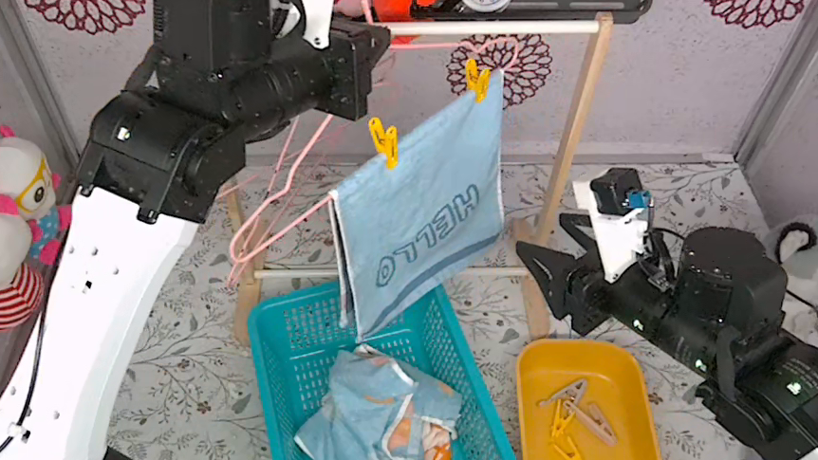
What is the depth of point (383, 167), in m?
0.682
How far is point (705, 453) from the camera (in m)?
0.907
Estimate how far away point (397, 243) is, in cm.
79.3
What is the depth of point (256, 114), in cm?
49.2
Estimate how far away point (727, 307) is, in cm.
50.4
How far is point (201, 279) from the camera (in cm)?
109.3
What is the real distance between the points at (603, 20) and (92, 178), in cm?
53.2
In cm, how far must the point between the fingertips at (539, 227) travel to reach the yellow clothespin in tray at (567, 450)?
36.2
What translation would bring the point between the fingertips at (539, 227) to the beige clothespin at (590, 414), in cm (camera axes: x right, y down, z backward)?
12.0, 24.5, -23.7
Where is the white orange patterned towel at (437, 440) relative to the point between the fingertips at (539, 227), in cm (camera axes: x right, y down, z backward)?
-8.1, 26.9, -20.8
